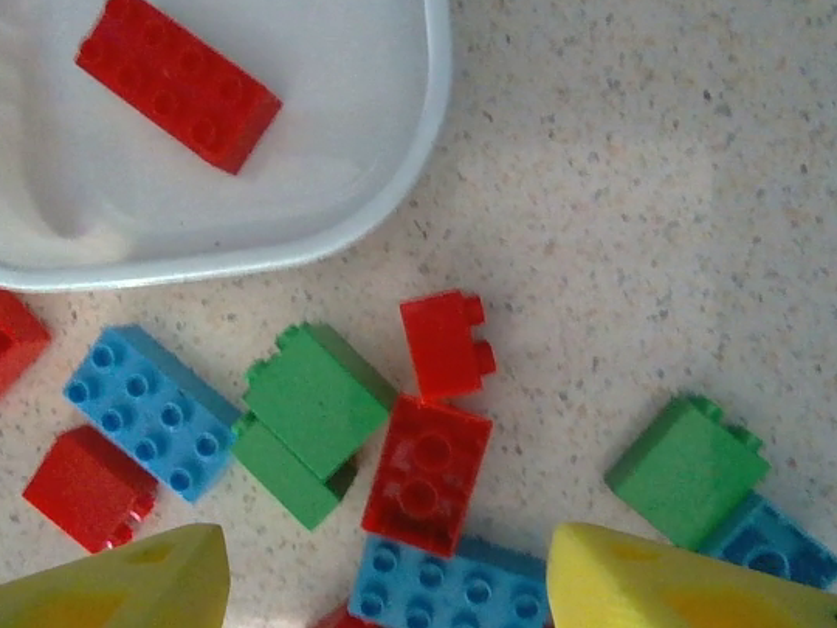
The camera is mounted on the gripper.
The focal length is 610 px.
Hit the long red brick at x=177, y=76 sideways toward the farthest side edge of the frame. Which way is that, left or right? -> right
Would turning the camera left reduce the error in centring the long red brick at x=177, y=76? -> yes
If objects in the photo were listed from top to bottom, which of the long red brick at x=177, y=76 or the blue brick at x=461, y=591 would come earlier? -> the long red brick
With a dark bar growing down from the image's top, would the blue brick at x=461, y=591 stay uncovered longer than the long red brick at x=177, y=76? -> yes
